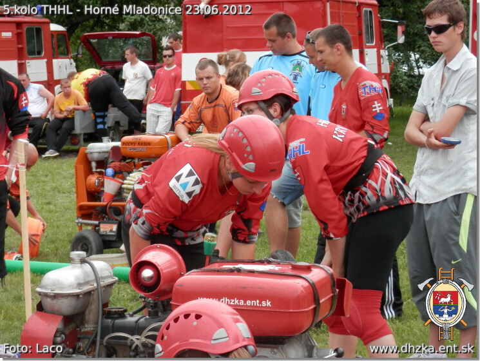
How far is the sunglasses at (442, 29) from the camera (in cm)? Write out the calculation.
Edge pixels: (424, 26), (457, 23)
Real size across the line of sight ≈ 15.8 cm
Apparent size = √((457 - 424)² + (26 - 23)²) = 33 px
Focal length ≈ 1470 px
Distance from the camera = focal length × real size / apparent size = 1470 × 15.8 / 33 = 703.8 cm
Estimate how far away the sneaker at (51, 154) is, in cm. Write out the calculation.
Edge pixels: (41, 155), (59, 154)
Real size across the line of sight ≈ 24.7 cm
Apparent size = √((59 - 41)² + (155 - 154)²) = 18 px
Distance from the camera = focal length × real size / apparent size = 1470 × 24.7 / 18 = 2017.2 cm
